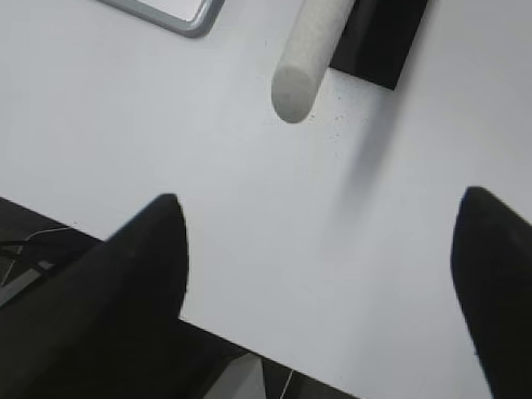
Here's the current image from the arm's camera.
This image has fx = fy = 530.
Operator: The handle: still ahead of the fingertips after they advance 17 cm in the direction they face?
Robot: Nope
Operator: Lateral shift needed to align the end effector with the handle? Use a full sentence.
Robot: With respect to the gripper tips, the lateral displacement of the handle is 0.4 cm right.
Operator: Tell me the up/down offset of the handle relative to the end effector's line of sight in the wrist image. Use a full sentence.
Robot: In the gripper's own frame, the handle's up/down displacement from the approach line is 2.6 cm up.
